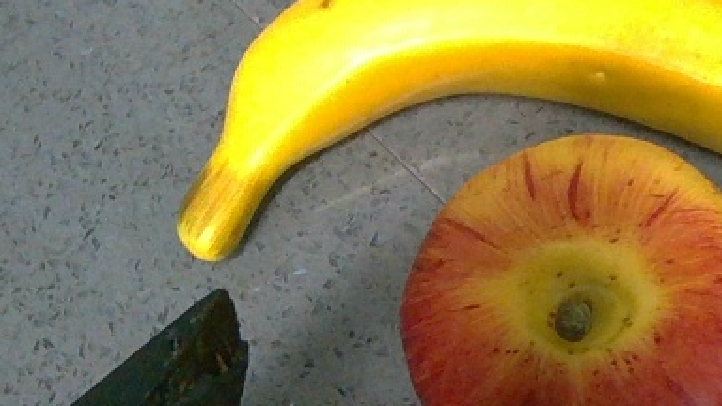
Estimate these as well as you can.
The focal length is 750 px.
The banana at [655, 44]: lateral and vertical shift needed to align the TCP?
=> right: 3.5 cm, up: 0.2 cm
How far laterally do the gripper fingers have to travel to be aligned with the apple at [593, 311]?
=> right: 1.2 cm
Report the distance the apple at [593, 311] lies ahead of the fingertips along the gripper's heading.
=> approximately 1.8 cm
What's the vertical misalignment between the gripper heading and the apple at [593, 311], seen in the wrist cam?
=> down: 1.8 cm
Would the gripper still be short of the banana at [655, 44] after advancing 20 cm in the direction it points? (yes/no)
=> no
